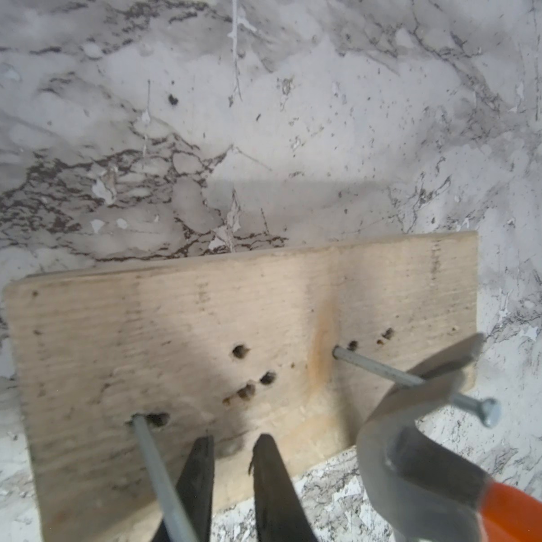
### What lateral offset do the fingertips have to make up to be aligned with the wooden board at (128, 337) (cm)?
I need to move sideways to line up with the wooden board, and the move is 2.7 centimeters left.

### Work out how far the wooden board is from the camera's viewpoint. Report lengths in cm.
The distance between the camera and the wooden board comes out to 8.3 centimeters.

